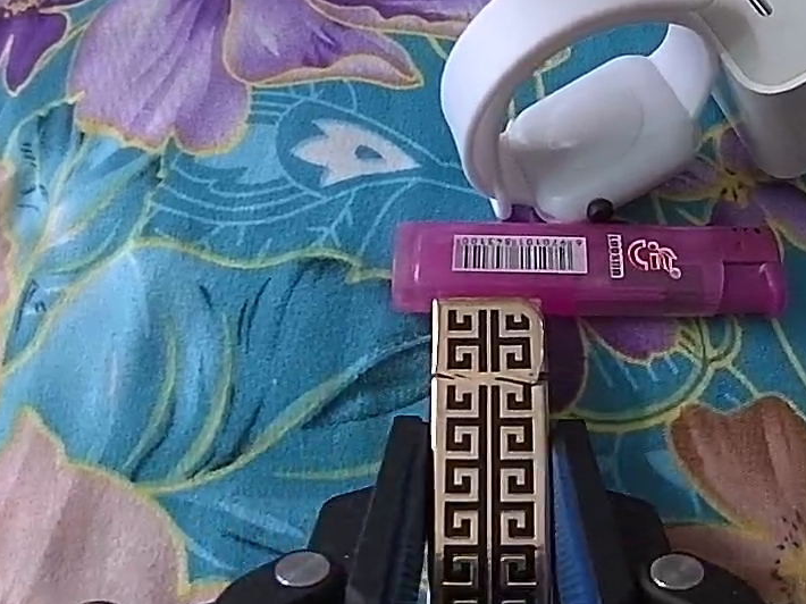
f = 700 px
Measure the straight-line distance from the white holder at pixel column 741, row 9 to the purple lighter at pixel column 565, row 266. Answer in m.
0.064 m.
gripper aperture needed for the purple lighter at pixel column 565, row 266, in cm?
1.8 cm.
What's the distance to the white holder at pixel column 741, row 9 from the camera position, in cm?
12.8 cm.
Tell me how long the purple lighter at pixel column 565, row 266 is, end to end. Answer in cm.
7.9 cm.
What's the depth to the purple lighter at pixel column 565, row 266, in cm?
13.5 cm.
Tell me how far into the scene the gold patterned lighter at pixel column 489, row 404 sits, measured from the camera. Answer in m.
0.117 m.
